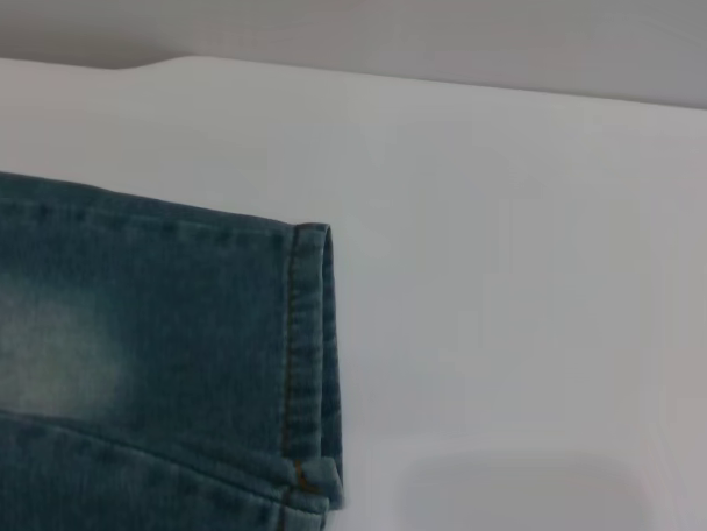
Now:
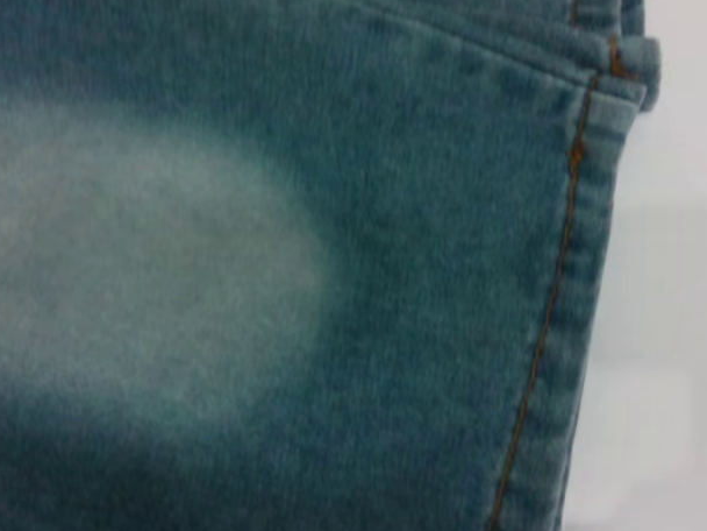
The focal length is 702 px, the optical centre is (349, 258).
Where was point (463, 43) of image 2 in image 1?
[180, 469]
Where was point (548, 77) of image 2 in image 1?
[250, 495]
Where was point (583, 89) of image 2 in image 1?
[278, 504]
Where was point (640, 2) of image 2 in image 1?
[336, 408]
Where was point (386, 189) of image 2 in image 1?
out of view
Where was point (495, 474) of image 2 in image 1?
out of view
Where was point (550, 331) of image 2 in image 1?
out of view
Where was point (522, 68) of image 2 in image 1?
[229, 488]
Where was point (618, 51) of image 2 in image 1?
[302, 471]
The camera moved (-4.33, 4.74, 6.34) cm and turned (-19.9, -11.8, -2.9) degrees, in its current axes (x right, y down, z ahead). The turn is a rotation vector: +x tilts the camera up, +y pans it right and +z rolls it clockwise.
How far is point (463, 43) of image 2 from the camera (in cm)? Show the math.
Same point in image 1: (180, 469)
Lens distortion: small
With the camera's turn undone = (180, 469) rotated by (19.9, 11.8, 2.9) degrees = (329, 212)
Parallax in y = 212 - 43 = 169 px
Pixels from centre = 212 - 258 = -46 px
Depth = (focal length · move down - pixels from centre · move ahead) / parallax = (702 · 4.74 - (-46) · 6.34) / 169 = (3327.48 - (-291.64)) / 169 = 3619.12 / 169 = 21.4 cm
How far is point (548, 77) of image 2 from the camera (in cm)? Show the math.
Same point in image 1: (250, 495)
Lens distortion: small
With the camera's turn undone = (250, 495) rotated by (19.9, 11.8, 2.9) degrees = (393, 240)
Parallax in y = 240 - 77 = 163 px
Pixels from centre = 240 - 258 = -18 px
Depth = (focal length · move down - pixels from centre · move ahead) / parallax = (702 · 4.74 - (-18) · 6.34) / 163 = (3327.48 - (-114.12)) / 163 = 3441.6 / 163 = 21.1 cm
